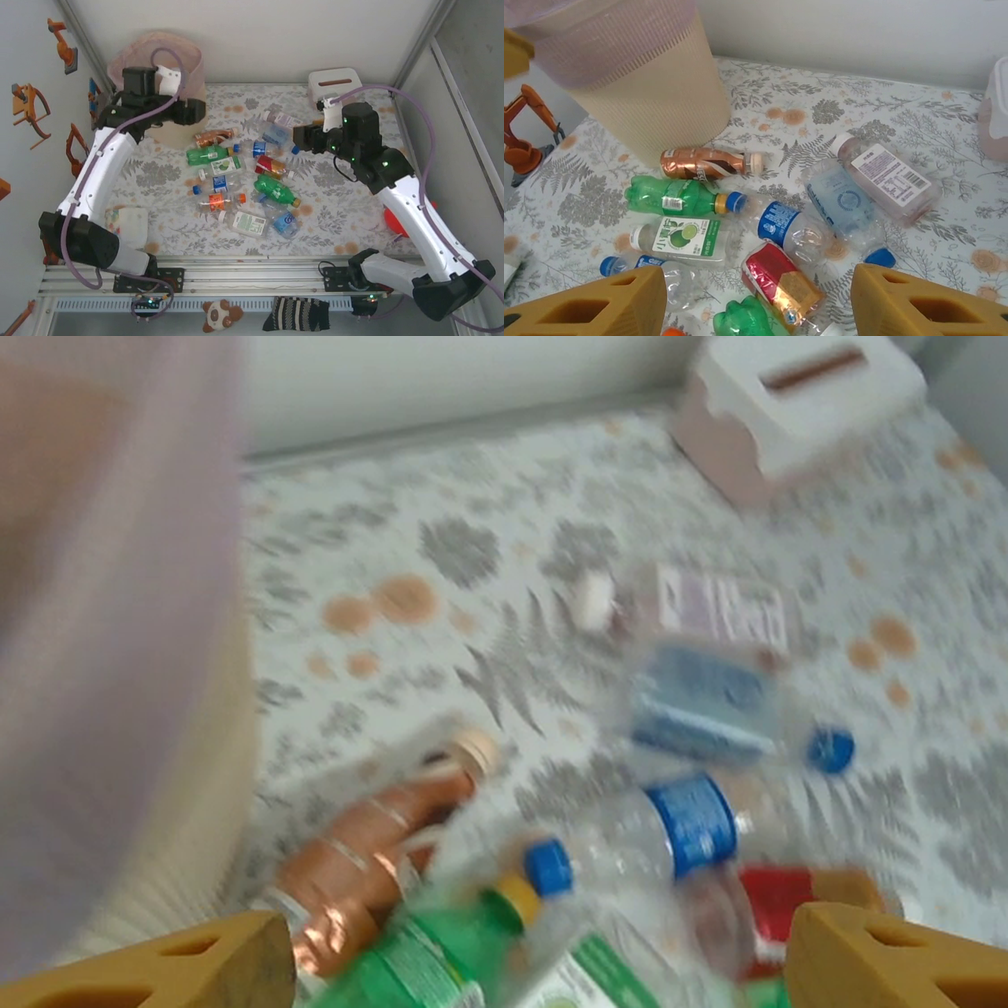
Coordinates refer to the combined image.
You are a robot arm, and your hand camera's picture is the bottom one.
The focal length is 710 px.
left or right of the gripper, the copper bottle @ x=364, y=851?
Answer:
left
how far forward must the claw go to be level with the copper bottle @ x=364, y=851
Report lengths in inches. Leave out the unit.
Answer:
8
